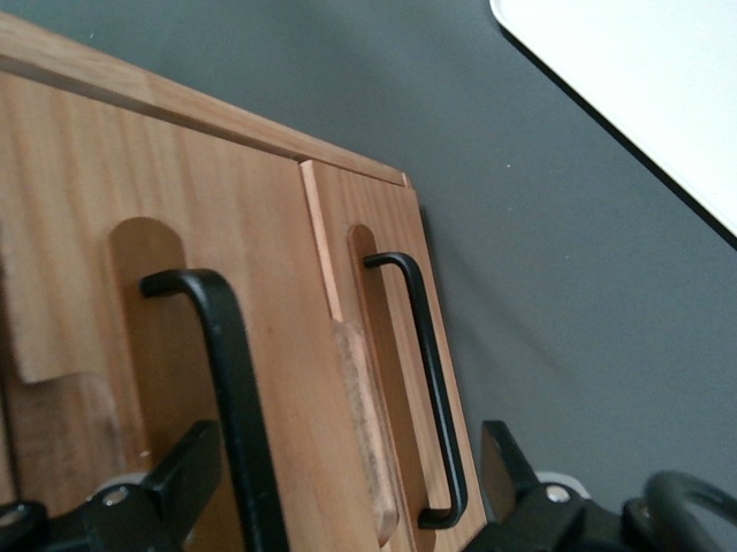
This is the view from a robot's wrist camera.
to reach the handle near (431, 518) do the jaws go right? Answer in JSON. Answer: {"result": true}
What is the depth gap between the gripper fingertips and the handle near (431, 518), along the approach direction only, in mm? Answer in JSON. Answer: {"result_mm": 100}
